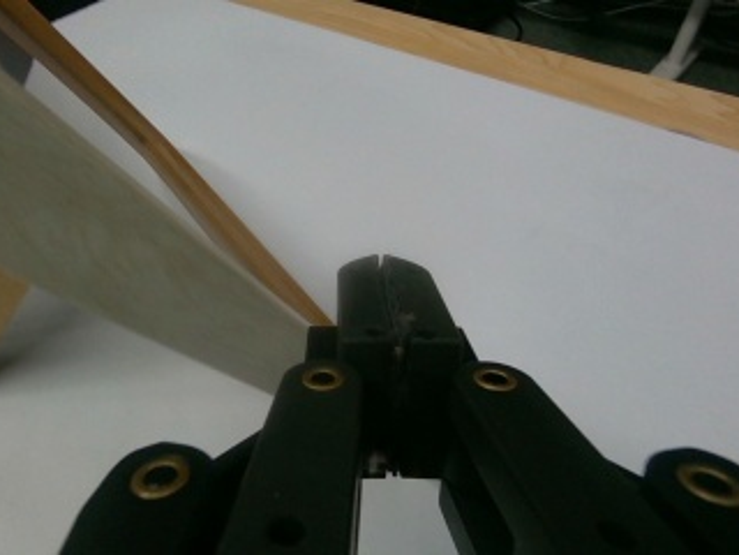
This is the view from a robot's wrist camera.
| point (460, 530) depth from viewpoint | 2.9 inches |
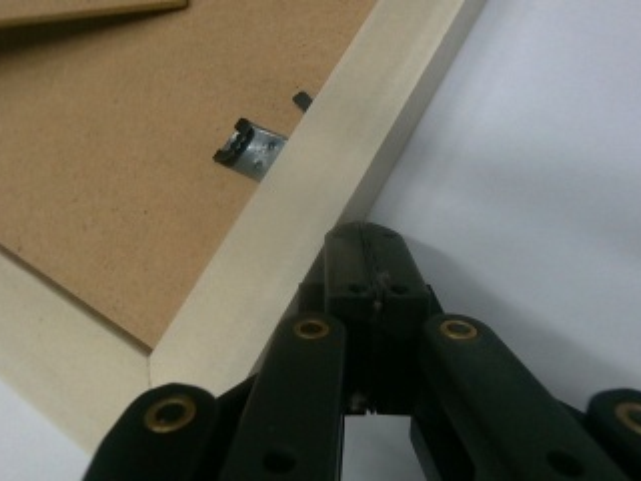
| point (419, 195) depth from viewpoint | 4.8 inches |
